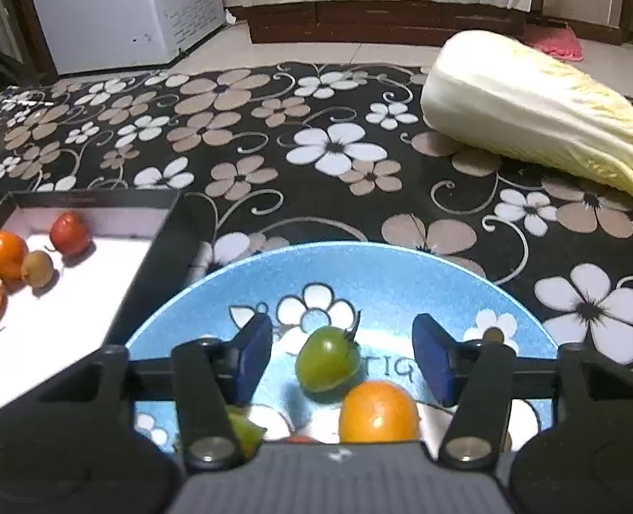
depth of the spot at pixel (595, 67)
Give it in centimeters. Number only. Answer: 134
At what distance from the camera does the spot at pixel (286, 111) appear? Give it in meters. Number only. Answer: 0.38
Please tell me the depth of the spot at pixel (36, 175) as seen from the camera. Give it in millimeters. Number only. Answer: 381
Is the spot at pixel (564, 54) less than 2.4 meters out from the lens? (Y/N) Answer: Y
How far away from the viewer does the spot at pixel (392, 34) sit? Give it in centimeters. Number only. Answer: 152
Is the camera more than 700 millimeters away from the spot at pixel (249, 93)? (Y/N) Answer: N
